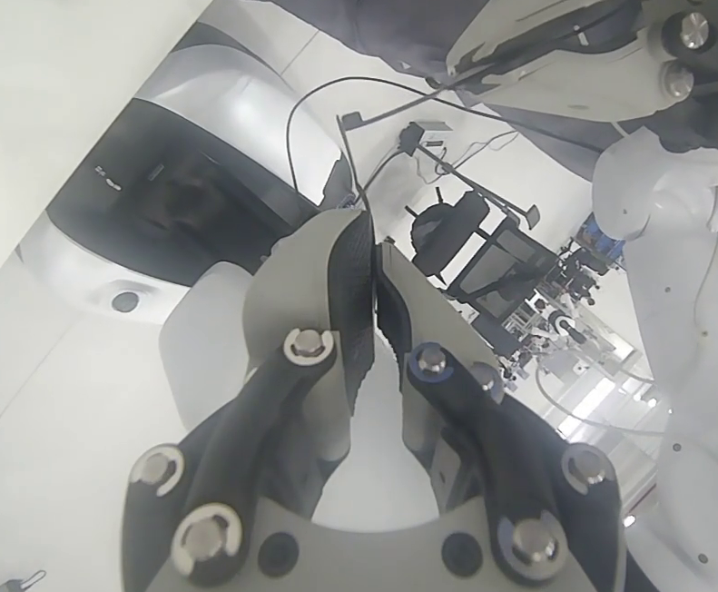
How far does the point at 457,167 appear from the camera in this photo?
7.647ft

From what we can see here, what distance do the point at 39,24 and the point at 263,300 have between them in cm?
24.7

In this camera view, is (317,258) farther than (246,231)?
No

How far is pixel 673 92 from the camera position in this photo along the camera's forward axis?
0.099 metres

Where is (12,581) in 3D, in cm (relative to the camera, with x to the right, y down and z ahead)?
(-156.4, 129.0, 200.9)

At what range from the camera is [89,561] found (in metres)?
2.431

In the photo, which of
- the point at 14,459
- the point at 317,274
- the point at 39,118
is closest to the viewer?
the point at 317,274

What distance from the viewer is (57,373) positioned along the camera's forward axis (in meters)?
1.356

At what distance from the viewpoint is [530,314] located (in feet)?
13.110

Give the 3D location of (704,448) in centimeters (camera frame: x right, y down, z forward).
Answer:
(25.0, 11.2, 30.3)

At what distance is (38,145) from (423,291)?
0.284 meters

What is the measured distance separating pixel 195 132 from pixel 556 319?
417.6cm

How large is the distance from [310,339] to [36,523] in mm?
2375

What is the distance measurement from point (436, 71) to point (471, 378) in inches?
23.80

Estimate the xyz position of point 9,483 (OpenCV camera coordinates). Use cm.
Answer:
(-121.7, 65.4, 155.6)

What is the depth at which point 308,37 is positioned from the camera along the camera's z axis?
1.145m

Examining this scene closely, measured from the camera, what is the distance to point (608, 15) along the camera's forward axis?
84mm

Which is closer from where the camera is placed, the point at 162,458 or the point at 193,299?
the point at 162,458

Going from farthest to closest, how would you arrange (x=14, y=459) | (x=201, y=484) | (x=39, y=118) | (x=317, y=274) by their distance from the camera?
(x=14, y=459) → (x=39, y=118) → (x=317, y=274) → (x=201, y=484)

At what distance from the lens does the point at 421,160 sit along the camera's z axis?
2.041 metres

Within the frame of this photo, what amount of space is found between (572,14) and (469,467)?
90 mm

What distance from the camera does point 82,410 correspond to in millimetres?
1553

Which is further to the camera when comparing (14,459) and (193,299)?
(14,459)
